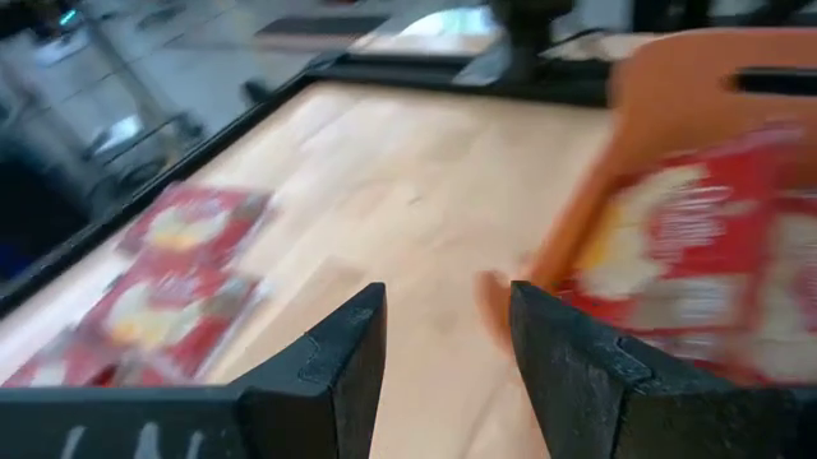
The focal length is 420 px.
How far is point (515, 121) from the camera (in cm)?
46.3
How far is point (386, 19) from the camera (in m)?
3.317
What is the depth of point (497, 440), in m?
0.241
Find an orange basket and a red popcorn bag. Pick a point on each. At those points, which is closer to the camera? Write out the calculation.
Orange basket: at (684, 109), depth ≈ 29.0 cm
Red popcorn bag: at (169, 311), depth ≈ 36.1 cm
Compare the depths: 29.0 < 36.1
Answer: orange basket
